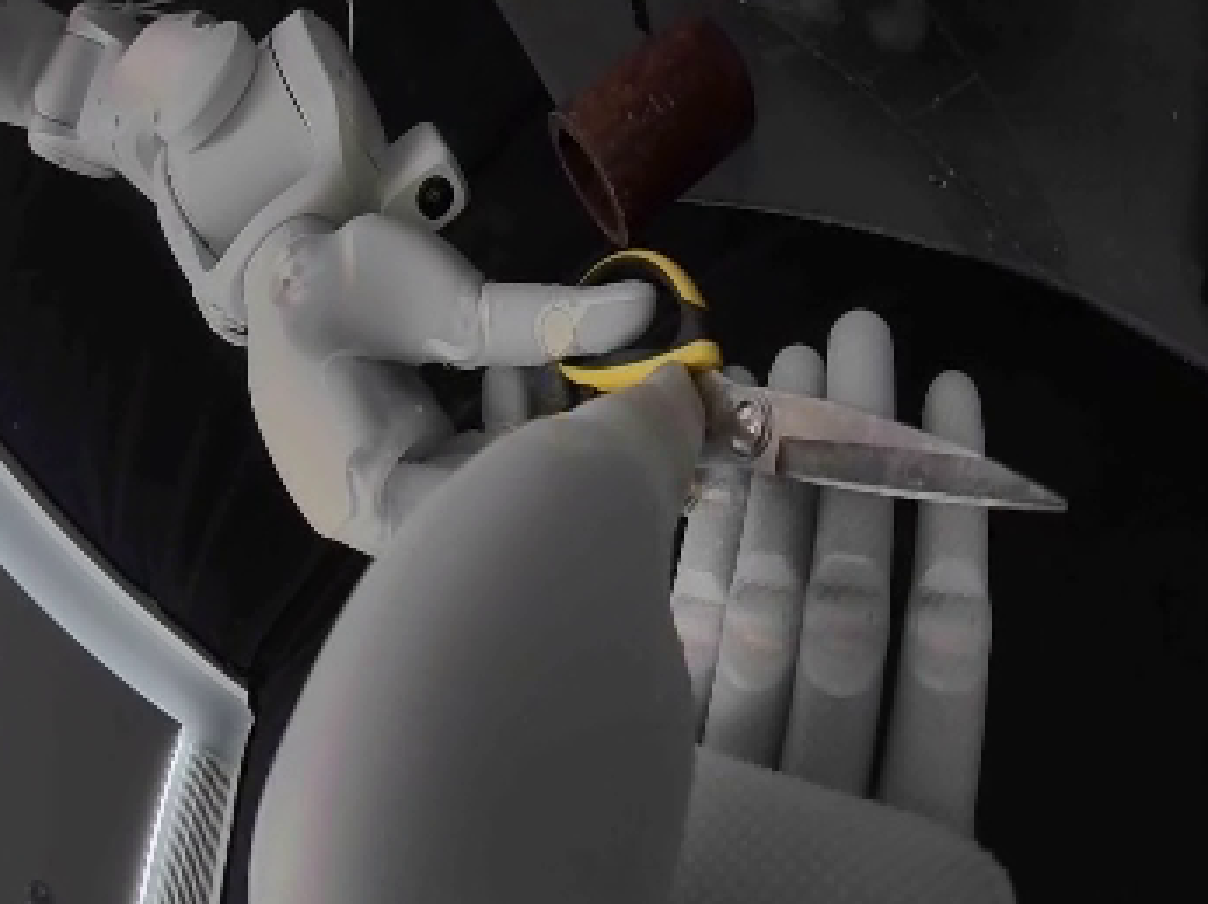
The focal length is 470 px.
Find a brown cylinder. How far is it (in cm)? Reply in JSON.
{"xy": [651, 127], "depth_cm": 23.1}
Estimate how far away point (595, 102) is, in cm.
22.9
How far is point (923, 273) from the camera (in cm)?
19.6
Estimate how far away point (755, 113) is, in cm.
24.9
